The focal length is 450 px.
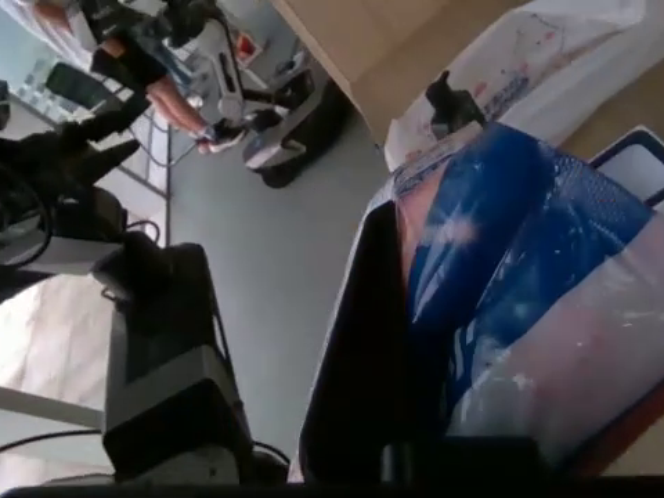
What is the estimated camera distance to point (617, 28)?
50.1 centimetres

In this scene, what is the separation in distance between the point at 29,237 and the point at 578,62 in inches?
24.65

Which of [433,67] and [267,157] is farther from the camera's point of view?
[267,157]

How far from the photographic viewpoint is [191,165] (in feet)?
10.420

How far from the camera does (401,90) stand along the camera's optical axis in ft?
2.705

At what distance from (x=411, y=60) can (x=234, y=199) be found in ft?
6.048

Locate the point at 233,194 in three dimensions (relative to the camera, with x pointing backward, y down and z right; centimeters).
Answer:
(-261.3, -31.1, -54.9)

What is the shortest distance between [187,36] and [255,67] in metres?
1.751

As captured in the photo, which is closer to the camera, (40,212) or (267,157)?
(40,212)

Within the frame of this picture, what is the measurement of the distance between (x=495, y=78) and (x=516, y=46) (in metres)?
0.047

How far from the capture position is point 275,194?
234.0cm

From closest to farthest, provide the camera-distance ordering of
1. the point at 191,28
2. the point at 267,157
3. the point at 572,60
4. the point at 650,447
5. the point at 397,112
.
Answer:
the point at 650,447
the point at 572,60
the point at 397,112
the point at 191,28
the point at 267,157

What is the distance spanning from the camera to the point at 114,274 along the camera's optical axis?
0.598 m

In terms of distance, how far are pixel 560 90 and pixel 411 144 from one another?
0.205 m

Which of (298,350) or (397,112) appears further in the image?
(298,350)

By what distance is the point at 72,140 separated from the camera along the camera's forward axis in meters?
0.555

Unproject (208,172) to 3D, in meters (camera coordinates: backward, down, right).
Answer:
(-2.969, -0.494, -0.782)

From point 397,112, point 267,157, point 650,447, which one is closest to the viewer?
point 650,447

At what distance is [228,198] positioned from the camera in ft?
8.586

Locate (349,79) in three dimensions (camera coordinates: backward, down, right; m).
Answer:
(-0.947, -0.357, 0.039)

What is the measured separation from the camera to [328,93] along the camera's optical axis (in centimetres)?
214.0

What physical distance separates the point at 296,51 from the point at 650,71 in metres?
2.627

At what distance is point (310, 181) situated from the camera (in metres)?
2.201
